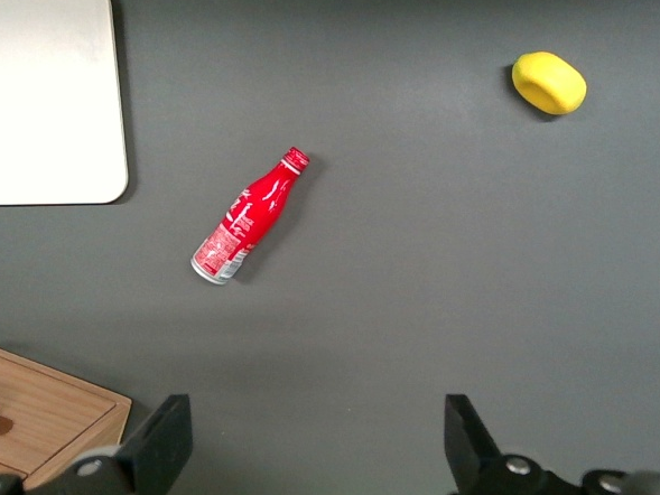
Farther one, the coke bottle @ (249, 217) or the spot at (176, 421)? The coke bottle @ (249, 217).
